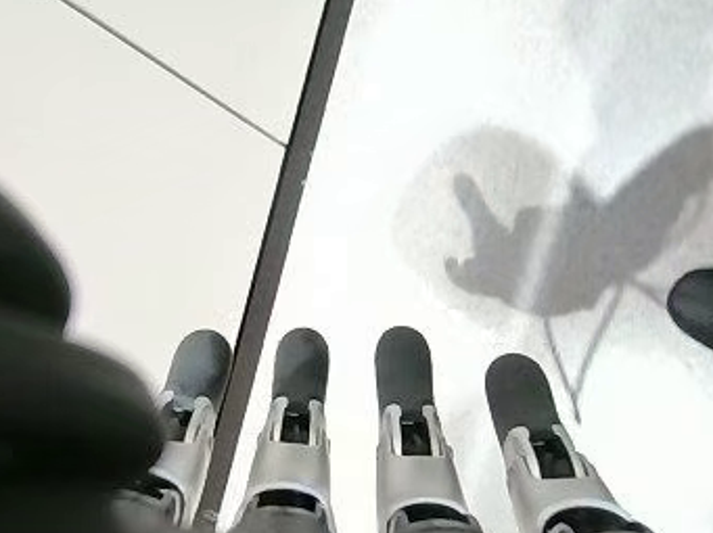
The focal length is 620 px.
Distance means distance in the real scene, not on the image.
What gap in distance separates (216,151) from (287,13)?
0.119 m

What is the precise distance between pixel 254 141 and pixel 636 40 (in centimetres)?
33.6

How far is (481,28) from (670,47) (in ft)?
0.514

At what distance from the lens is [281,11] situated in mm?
489

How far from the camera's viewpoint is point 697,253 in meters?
0.539

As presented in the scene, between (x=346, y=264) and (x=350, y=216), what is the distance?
1.88 inches

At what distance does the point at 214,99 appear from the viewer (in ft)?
1.492

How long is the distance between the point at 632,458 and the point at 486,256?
21.2cm

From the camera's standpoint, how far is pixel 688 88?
1.842ft

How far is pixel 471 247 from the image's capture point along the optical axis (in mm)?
591

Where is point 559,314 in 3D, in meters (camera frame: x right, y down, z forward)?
(0.176, 0.044, 0.561)

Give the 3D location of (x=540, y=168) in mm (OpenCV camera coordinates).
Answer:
(160, -84, 584)

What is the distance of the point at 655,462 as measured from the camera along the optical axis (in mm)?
522

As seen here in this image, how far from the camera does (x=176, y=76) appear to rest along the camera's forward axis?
42.2cm

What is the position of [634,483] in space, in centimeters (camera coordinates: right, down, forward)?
(23.1, 18.3, 52.5)

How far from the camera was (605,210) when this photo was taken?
56.3 centimetres

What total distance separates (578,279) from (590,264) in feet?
0.051

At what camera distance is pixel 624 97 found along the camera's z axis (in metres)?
0.574
